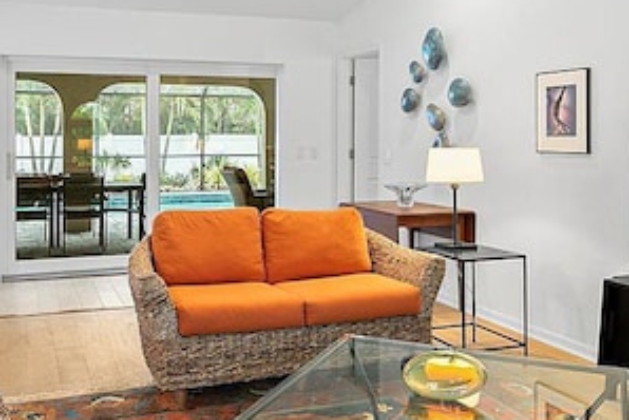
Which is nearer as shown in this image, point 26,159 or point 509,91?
point 509,91

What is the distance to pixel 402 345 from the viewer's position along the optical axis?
305cm

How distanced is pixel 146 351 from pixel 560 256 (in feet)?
8.21

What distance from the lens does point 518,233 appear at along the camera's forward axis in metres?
4.87

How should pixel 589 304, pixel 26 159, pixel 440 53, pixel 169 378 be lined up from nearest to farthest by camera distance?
pixel 169 378, pixel 589 304, pixel 440 53, pixel 26 159

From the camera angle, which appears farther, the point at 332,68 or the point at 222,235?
the point at 332,68

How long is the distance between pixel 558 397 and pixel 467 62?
10.6ft

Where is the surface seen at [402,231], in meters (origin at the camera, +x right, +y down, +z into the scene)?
(0.67, 0.15, 5.72)

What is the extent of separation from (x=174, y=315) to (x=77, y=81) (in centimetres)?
383

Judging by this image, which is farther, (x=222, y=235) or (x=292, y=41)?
(x=292, y=41)

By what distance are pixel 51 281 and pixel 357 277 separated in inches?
135

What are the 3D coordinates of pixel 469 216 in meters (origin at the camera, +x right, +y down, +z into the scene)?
(1.08, 0.03, 5.26)

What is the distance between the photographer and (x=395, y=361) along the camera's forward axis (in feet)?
9.37

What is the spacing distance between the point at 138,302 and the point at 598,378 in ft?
6.64

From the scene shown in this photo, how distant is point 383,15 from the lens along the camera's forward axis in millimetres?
6323

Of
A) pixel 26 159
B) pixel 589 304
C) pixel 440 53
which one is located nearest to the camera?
pixel 589 304

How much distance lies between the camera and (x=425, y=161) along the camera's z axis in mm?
5801

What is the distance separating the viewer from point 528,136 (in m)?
4.71

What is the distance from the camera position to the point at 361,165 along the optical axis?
24.3 ft

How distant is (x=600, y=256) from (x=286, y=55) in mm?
3951

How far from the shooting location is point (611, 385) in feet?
8.31

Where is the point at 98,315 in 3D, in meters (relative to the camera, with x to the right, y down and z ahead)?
(-1.57, 0.76, 5.25)

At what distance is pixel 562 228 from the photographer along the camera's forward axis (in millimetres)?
4492
